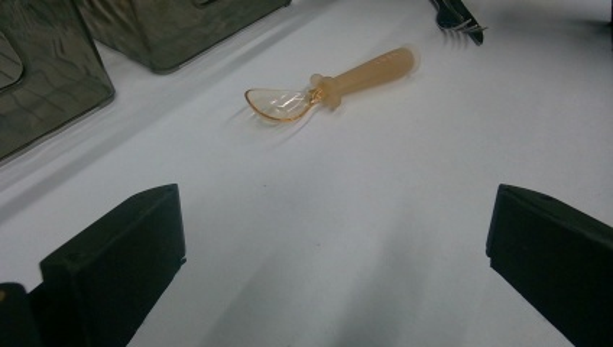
viewer distance to pixel (x=127, y=133):
0.168 meters
pixel (x=286, y=123) z distance from camera:
0.183 meters
measured distance pixel (x=470, y=191) to pixel (x=52, y=213):
0.198 meters
pixel (x=52, y=213) z-depth:
0.136 meters
pixel (x=269, y=52) / pixel (x=418, y=333) distance:
0.197 meters
which nearer pixel (x=470, y=191) or pixel (x=269, y=52):
Pixel (x=470, y=191)
Euclidean pixel (x=207, y=168)–pixel (x=127, y=133):
0.051 meters
pixel (x=207, y=168) range from camera:
0.158 meters
